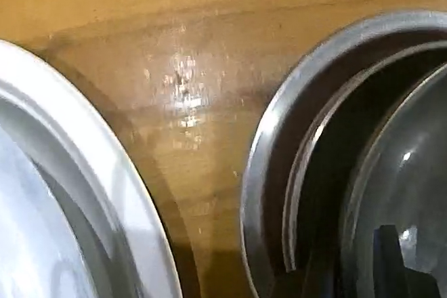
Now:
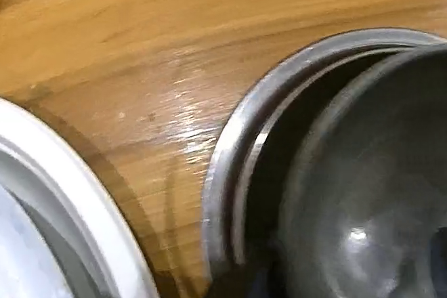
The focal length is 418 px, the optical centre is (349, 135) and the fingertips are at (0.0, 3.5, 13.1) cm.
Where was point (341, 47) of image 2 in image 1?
[389, 26]
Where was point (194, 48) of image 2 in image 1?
[229, 10]
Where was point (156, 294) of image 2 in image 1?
[173, 266]
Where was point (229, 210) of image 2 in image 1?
[277, 189]
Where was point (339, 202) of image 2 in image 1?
[396, 194]
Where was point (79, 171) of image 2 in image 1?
[98, 129]
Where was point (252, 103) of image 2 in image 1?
[301, 77]
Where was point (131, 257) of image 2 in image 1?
[149, 225]
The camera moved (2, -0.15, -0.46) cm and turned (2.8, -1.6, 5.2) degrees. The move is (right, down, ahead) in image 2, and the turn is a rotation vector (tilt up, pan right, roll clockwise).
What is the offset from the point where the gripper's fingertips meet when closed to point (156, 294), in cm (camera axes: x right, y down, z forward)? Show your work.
Same point in image 1: (173, 266)
Lens distortion: too large to triangulate
Depth by eye ≈ 14.7 cm
Right of the camera ≈ -7.8 cm
Down from the camera ≈ 6.4 cm
From the fingertips = (right, down, depth) - fingertips = (-7.8, 6.4, 14.7) - (0.0, 3.5, 13.1) = (-7.8, 2.9, 1.6) cm
Would closing now pinch that exact spot? no
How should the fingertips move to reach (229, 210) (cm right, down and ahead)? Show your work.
Same point in image 1: (277, 189)
Lens distortion: small
Corrected for the turn = (277, 189) rotated by (-2.8, 1.6, -5.2) degrees = (295, 215)
Disparity in x = 295 - 229 = 66 px
Pixels from centre = 295 - 349 = -54 px
Depth = (focal length * move right - pixels from centre * move ahead) / disparity = (418 * 2 - (-54) * (-0.46)) / 66 = (836 - 24.84) / 66 = 811.16 / 66 = 12.3 cm
Right of the camera ≈ -3.7 cm
Down from the camera ≈ 2.3 cm
From the fingertips = (right, down, depth) - fingertips = (-3.7, 2.3, 12.3) - (0.0, 3.5, 13.1) = (-3.7, -1.2, -0.8) cm
Would closing now pinch that exact spot? maybe
